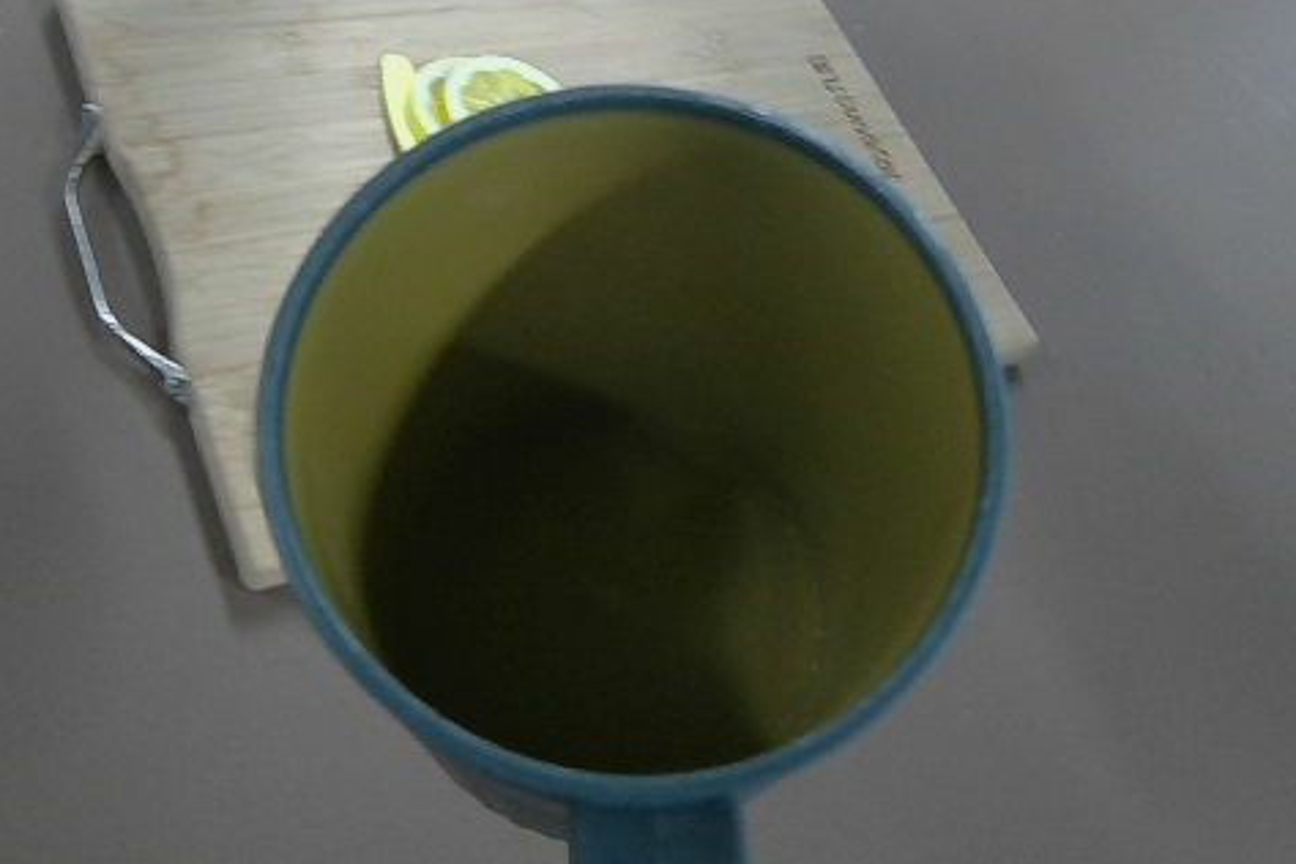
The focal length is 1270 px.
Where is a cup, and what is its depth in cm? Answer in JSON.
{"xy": [632, 416], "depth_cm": 19.4}
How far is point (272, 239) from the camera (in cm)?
42.5
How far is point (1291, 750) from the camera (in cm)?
46.8
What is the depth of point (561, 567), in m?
0.20
